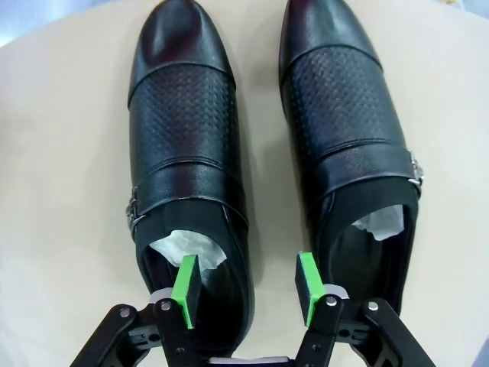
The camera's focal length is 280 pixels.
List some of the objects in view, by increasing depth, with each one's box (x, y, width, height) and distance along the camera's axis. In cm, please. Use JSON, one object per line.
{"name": "black leather shoe", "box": [280, 0, 143, 313], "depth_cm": 14.4}
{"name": "black leather shoe", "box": [128, 0, 126, 358], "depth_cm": 15.3}
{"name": "white tissue paper", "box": [352, 205, 52, 36], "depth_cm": 15.8}

